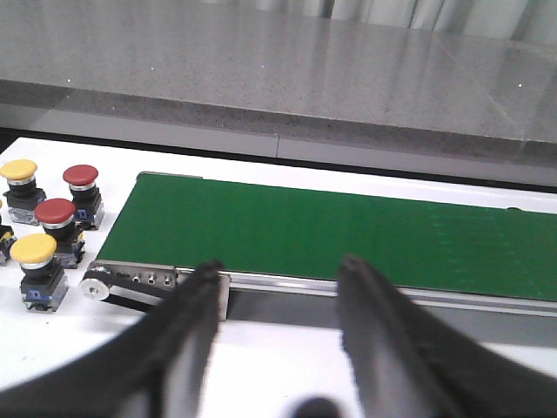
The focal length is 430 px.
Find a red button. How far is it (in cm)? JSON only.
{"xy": [82, 174], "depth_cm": 50.2}
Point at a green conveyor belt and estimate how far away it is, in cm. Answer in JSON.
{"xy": [177, 221], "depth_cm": 45.9}
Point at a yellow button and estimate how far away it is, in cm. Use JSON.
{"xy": [36, 247], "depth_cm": 39.9}
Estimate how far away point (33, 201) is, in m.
0.514
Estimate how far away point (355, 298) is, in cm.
10.8
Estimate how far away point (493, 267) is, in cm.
44.6
